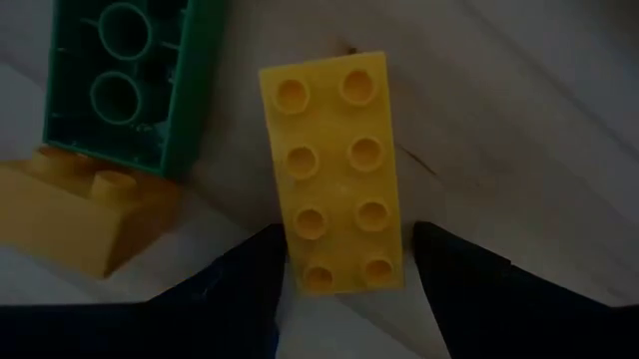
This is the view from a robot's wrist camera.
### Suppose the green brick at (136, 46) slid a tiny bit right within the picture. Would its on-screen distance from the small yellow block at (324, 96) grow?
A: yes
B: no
B: no

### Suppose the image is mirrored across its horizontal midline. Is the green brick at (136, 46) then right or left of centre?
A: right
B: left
B: left

